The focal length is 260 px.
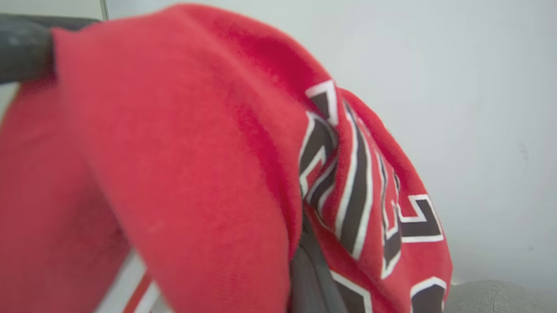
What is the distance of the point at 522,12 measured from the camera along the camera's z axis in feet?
1.18

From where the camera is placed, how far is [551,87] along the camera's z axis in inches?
14.47

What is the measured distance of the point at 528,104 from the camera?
1.283ft

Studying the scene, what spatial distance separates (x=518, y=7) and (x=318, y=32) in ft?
1.09

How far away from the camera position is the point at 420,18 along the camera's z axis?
0.44m

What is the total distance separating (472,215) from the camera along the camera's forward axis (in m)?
0.50

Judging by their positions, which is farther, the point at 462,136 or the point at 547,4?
the point at 462,136

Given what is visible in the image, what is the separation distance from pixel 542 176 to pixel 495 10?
28.1 centimetres

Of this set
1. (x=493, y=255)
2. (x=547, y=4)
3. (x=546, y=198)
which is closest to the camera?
(x=547, y=4)

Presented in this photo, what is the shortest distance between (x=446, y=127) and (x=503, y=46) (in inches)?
5.83

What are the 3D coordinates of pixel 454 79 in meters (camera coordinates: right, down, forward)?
(0.304, -0.134, 0.443)

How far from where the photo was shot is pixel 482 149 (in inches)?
17.80

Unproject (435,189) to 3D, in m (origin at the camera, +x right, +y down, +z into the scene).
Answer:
(0.331, 0.070, 0.527)

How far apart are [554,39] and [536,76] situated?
5.3 centimetres

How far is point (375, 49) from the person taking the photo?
50.5 centimetres

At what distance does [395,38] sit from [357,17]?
86 mm

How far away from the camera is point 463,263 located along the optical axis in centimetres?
54.6

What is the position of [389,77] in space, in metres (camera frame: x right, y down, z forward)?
(0.217, -0.155, 0.508)

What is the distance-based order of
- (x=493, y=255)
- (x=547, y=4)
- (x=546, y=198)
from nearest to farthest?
(x=547, y=4) < (x=546, y=198) < (x=493, y=255)

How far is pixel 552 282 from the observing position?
44.6cm

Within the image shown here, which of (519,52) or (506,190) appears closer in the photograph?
(519,52)

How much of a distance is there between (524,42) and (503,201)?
0.901 feet
